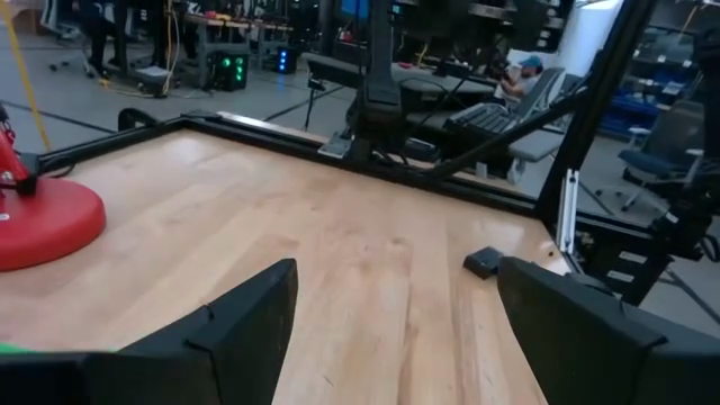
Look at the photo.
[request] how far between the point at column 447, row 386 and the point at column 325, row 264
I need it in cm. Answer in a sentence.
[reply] As the crow flies, the point at column 447, row 386 to the point at column 325, row 264 is 18.2 centimetres.
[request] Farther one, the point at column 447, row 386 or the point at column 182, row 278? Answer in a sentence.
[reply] In terms of distance to the camera, between the point at column 447, row 386 and the point at column 182, row 278 the larger belongs to the point at column 182, row 278.
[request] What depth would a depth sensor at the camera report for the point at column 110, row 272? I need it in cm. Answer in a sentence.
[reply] From the look of it, the point at column 110, row 272 is 33.5 centimetres from the camera.
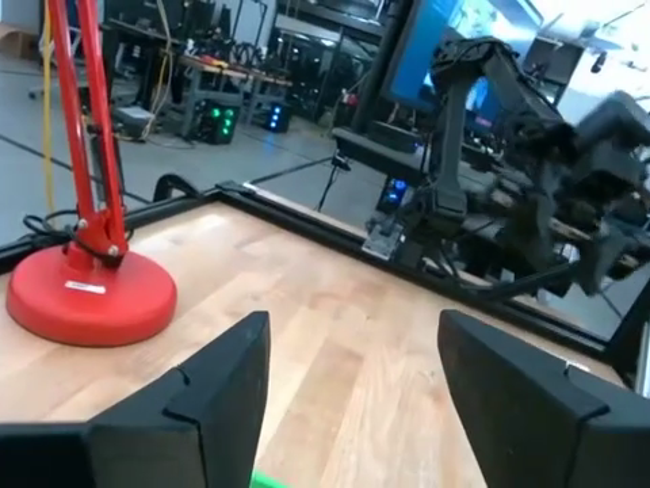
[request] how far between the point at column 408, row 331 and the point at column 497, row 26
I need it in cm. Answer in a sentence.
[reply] As the crow flies, the point at column 408, row 331 to the point at column 497, row 26 is 108.3 centimetres.
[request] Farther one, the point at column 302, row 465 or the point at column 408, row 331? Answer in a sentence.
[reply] In terms of distance to the camera, between the point at column 302, row 465 and the point at column 408, row 331 the larger belongs to the point at column 408, row 331.
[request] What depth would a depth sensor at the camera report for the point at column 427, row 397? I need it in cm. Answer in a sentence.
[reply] From the look of it, the point at column 427, row 397 is 45.7 centimetres from the camera.
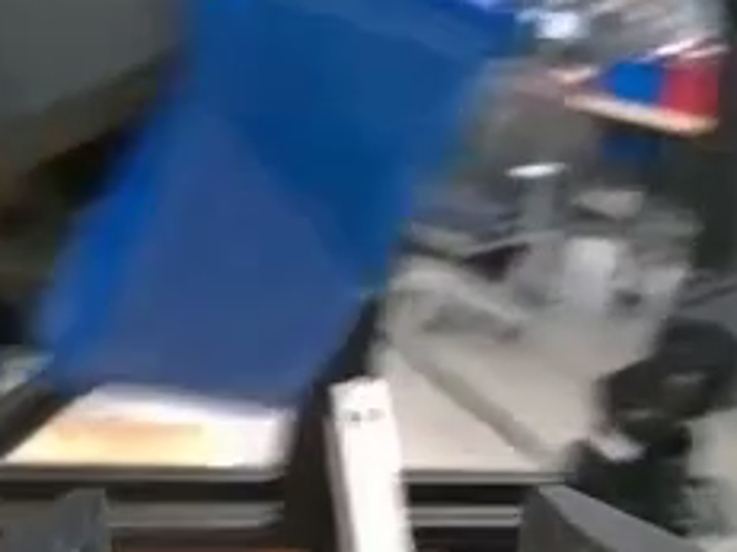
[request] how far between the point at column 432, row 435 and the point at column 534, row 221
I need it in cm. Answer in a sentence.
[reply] As the crow flies, the point at column 432, row 435 to the point at column 534, row 221 is 149.7 centimetres.
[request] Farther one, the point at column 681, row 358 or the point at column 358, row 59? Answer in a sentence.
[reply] In terms of distance to the camera, between the point at column 681, row 358 and the point at column 358, row 59 the larger belongs to the point at column 681, row 358.
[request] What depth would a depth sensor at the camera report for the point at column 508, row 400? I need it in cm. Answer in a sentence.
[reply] From the look of it, the point at column 508, row 400 is 356.8 centimetres from the camera.
